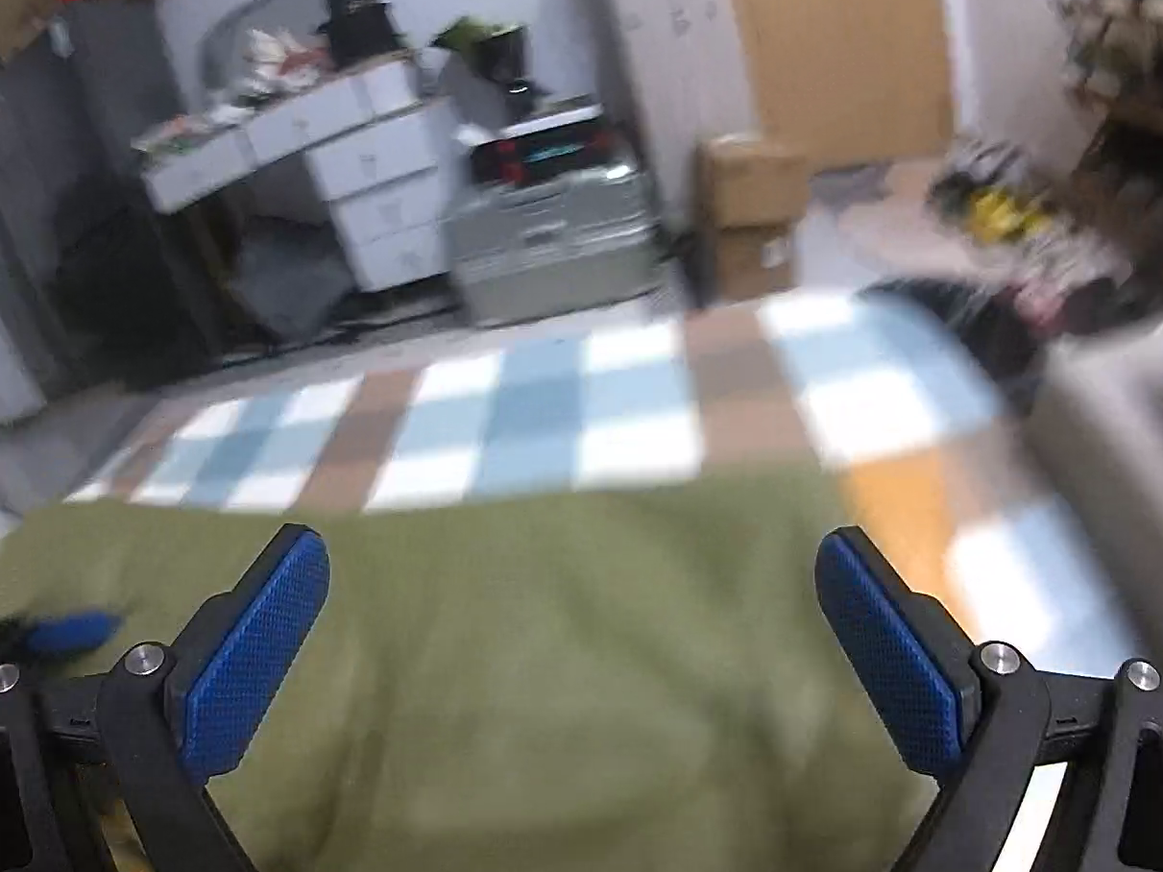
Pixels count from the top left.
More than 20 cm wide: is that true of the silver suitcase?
Yes

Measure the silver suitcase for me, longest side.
45 cm

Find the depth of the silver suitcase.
123 cm

